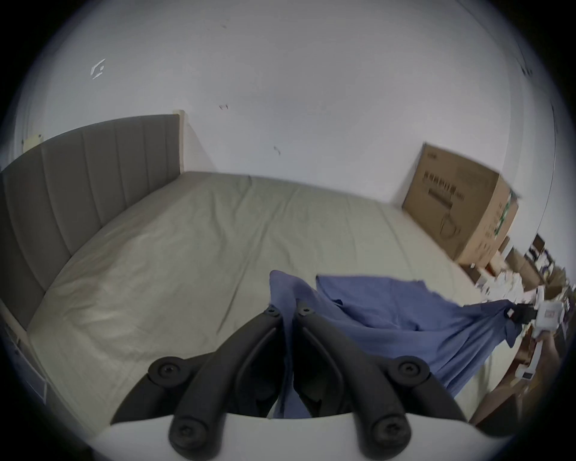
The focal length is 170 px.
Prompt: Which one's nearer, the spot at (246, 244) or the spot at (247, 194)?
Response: spot at (246, 244)

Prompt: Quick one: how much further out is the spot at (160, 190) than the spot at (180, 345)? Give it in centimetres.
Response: 43.2

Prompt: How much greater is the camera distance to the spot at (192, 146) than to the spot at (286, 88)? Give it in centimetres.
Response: 14.6

